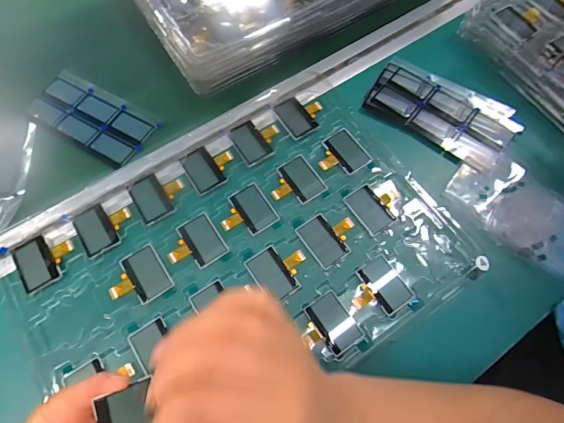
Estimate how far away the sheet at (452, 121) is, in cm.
38.0
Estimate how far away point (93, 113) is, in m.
0.383
